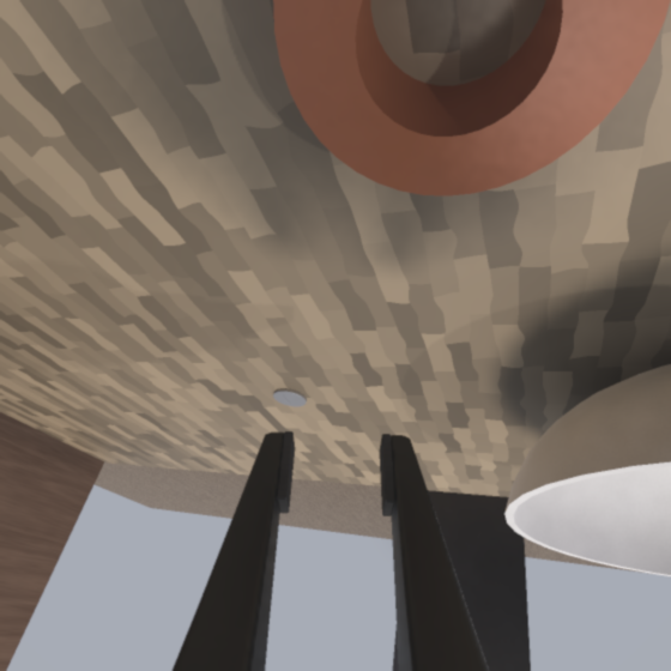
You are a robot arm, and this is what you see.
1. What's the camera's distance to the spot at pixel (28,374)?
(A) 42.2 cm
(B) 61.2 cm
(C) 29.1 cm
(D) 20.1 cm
C
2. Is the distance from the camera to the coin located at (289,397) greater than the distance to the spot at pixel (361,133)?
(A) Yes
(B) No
A
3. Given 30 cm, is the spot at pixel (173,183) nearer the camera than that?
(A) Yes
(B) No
A
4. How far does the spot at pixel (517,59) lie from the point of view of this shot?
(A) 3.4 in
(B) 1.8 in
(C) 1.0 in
A
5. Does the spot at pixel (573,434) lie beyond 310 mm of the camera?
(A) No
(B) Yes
A
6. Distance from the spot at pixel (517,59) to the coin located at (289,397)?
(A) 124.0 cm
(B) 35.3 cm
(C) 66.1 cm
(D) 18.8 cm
D
